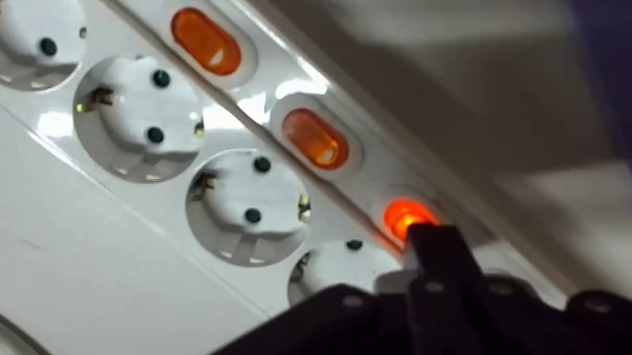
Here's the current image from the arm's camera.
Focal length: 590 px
[request] Which is at a greater distance from the camera, the spot at <596, 231> or the spot at <462, 344>?
[reply] The spot at <596, 231>
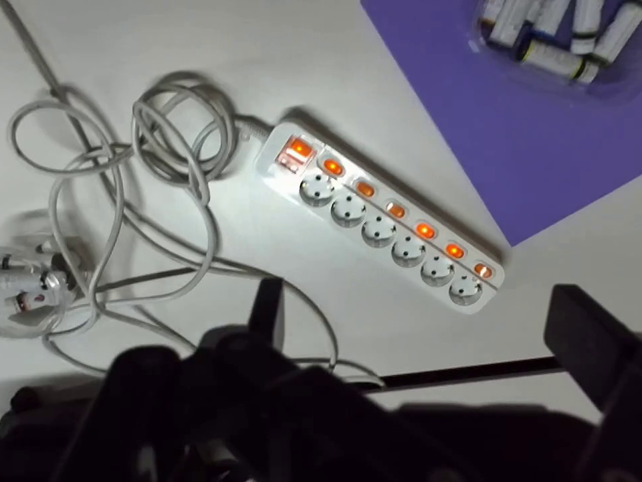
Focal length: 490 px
[request] Which is at a greater distance from the camera, the spot at <364, 427> or the spot at <28, 314>?
[reply] The spot at <28, 314>
